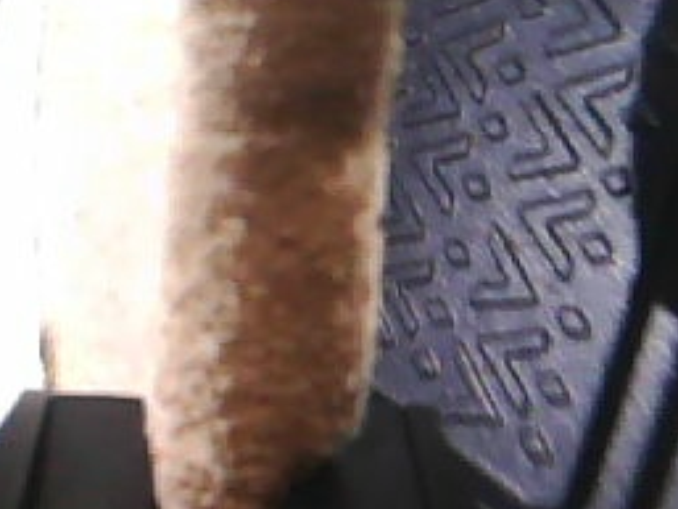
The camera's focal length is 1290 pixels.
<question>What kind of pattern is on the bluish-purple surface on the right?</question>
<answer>raised V-shaped marks and small dots</answer>
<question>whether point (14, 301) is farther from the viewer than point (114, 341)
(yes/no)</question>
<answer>Yes</answer>
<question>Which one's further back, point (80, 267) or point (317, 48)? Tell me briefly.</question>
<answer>point (80, 267)</answer>
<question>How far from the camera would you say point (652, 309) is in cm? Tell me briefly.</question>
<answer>Approximately 22.7 cm.</answer>
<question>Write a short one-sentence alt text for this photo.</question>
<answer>A thick brown and whitish bread-like piece sits between black gripper jaws, with a patterned bluish-purple surface behind it.</answer>
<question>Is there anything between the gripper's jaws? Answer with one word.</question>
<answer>Yes</answer>
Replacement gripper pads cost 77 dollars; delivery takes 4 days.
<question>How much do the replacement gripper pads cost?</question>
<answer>77 dollars</answer>
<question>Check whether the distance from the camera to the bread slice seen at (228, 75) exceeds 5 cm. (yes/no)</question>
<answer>Yes</answer>
